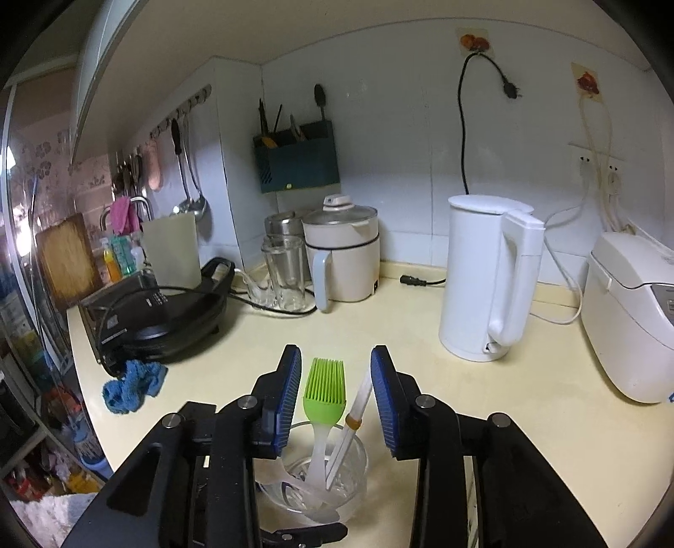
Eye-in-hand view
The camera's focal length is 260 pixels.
Question: What's nearer the camera in this picture, point x=316, y=398 or the white kettle seen at x=485, y=287?
A) point x=316, y=398
B) the white kettle seen at x=485, y=287
Answer: A)

Question: What's the camera depth reading for point x=495, y=201?
A) 0.308 m
B) 0.176 m
C) 0.100 m
Answer: A)

Question: Check the photo: how much farther is point x=274, y=70 than point x=308, y=401?
A) 0.641 m
B) 0.367 m
Answer: B)

Question: What's the spatial distance between point x=346, y=508 and the white kettle seen at x=485, y=287?
A) 0.810 m
B) 0.310 m
C) 1.311 m
D) 0.501 m
Answer: B)

Question: From the camera's point of view, which is nearer: point x=502, y=371 or point x=346, y=508?
A) point x=346, y=508
B) point x=502, y=371
Answer: A)

Question: 1 m — is point x=205, y=277 closer than that to the camera?
A) Yes
B) No
Answer: A)

